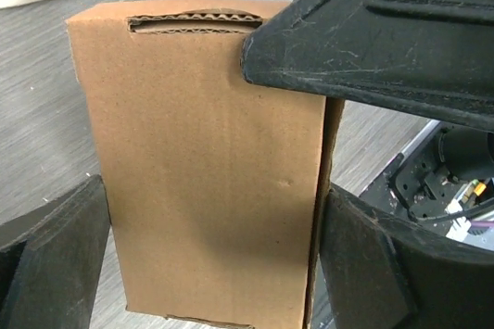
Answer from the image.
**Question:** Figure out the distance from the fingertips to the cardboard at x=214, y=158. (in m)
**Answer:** 0.030

